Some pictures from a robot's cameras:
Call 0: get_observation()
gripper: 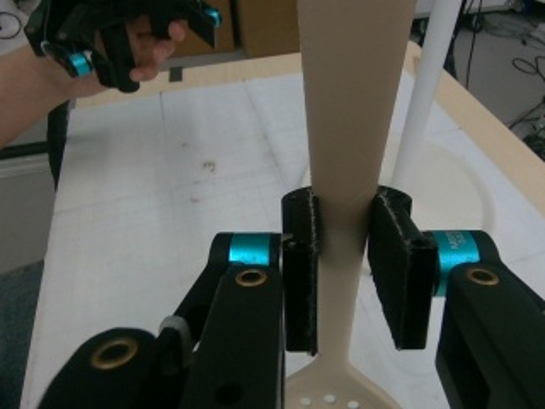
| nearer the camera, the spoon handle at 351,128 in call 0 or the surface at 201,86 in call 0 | The spoon handle at 351,128 in call 0 |
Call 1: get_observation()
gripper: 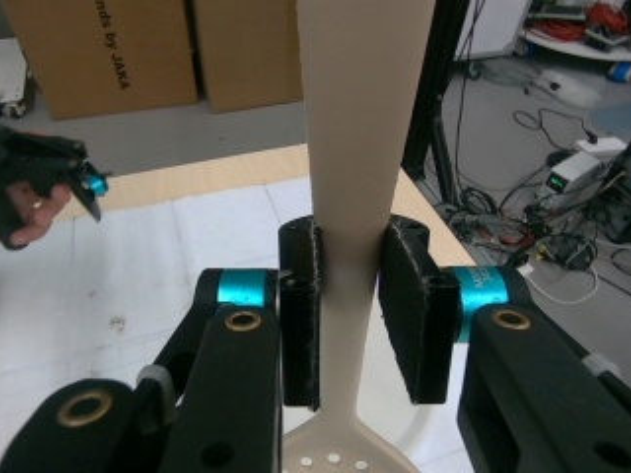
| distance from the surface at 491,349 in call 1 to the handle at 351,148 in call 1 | 4 cm |
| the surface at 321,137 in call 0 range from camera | 8 cm |
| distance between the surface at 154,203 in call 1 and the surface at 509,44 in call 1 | 239 cm |
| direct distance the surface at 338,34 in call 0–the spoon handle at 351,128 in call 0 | 2 cm |
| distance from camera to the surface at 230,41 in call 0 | 195 cm |
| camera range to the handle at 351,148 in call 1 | 8 cm |
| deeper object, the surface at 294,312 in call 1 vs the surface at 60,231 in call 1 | The surface at 60,231 in call 1 |
